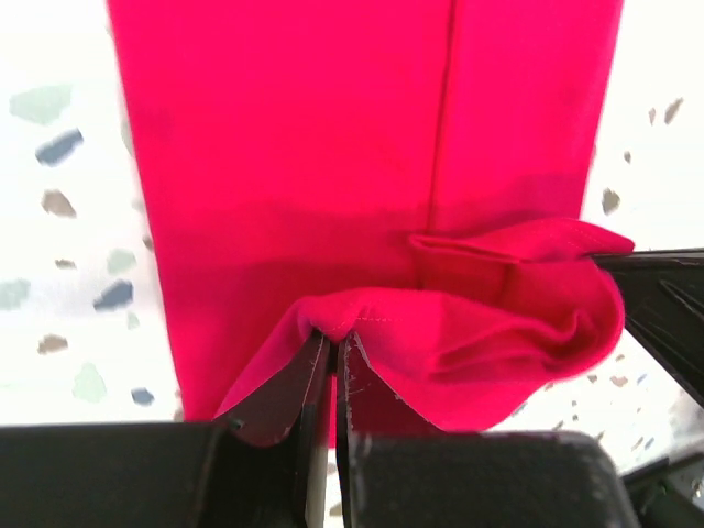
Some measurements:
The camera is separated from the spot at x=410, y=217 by 20cm.
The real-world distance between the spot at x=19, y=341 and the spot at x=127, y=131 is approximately 9cm.
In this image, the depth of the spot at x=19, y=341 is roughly 16cm.
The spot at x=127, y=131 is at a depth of 15cm.
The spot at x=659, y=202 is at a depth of 30cm.
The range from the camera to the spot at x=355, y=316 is 14cm.
